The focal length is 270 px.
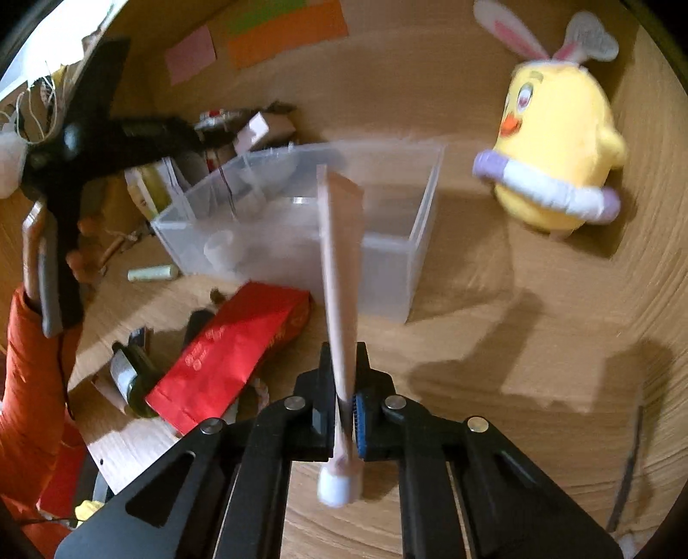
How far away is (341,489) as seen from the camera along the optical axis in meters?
0.089

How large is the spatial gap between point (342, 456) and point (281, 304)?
112 millimetres

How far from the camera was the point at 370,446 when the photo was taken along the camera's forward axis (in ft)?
0.210

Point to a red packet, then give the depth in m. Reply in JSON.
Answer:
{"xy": [228, 356], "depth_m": 0.148}

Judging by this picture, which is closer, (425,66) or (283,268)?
(283,268)

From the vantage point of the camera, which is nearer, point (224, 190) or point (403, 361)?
point (403, 361)

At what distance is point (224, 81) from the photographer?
13.09 inches

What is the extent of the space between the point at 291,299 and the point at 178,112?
1.774ft

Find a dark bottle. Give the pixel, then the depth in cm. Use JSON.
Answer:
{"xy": [129, 381], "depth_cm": 13.4}

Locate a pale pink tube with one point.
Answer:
(339,267)

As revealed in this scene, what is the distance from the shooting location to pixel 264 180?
1.087 ft

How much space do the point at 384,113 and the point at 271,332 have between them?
324 mm

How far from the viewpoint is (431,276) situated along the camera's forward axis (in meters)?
0.205

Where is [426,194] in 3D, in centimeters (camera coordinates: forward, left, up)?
(15.3, -5.4, 5.7)

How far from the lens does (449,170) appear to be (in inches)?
13.05

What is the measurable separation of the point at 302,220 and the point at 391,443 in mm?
271

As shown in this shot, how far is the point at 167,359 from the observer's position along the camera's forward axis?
0.636 feet

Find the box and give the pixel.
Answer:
[424,232]

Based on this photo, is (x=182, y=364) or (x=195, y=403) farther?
(x=182, y=364)

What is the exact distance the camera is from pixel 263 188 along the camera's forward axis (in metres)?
0.342

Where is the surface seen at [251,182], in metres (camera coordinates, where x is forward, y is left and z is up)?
(0.333, 0.120, 0.143)

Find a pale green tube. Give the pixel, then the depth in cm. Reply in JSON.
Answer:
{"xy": [152, 273], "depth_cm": 28.7}
